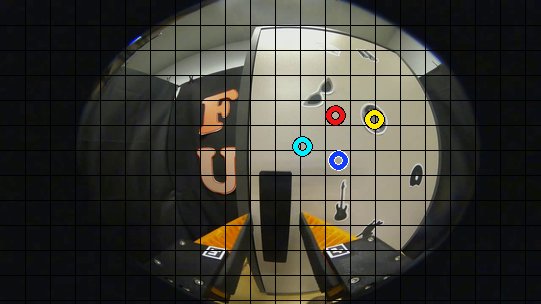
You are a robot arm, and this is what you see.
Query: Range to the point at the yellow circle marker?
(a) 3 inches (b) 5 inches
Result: b
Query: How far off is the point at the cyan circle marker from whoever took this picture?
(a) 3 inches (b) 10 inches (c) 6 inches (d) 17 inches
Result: c
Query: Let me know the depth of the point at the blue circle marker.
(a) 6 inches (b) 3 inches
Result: a
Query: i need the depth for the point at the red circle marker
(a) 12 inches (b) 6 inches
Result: b
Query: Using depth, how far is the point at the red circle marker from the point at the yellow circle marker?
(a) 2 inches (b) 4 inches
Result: a
